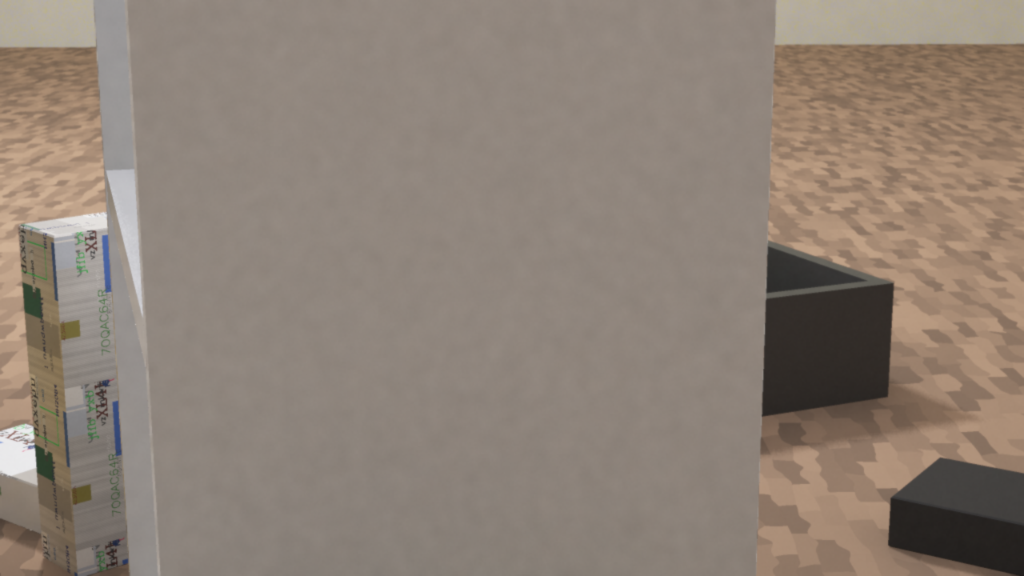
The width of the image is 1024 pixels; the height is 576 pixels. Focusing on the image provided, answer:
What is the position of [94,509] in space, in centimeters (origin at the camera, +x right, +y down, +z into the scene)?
(-19.7, 10.4, 76.9)

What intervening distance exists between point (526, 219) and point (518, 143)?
0.069 feet

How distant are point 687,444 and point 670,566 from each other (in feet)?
0.124

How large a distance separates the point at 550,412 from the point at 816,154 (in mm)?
1590

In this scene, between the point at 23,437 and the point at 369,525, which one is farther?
the point at 23,437

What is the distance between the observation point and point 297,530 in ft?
1.465

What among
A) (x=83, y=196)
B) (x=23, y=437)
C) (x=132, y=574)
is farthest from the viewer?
(x=83, y=196)

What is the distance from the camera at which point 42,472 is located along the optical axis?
0.781 meters

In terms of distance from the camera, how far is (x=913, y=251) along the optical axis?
1.462m

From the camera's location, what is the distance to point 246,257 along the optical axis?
1.396 ft

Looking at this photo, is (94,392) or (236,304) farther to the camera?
(94,392)

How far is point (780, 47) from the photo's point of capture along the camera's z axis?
334.6 centimetres

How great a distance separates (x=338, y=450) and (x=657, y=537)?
10.0 cm

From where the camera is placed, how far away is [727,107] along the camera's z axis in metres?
0.453

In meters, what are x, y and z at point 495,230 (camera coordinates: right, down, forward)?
(-0.004, -0.016, 0.443)

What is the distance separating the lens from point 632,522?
47.4 cm

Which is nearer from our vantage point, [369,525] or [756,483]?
[369,525]

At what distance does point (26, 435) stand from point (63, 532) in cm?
13.6

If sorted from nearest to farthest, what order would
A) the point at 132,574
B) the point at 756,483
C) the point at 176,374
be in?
the point at 176,374 → the point at 756,483 → the point at 132,574

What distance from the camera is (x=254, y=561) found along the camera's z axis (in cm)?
44.5

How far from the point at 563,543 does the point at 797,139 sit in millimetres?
1706

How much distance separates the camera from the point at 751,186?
46.0 cm

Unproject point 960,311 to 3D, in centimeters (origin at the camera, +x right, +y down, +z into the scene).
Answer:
(34.4, 1.8, 125.4)
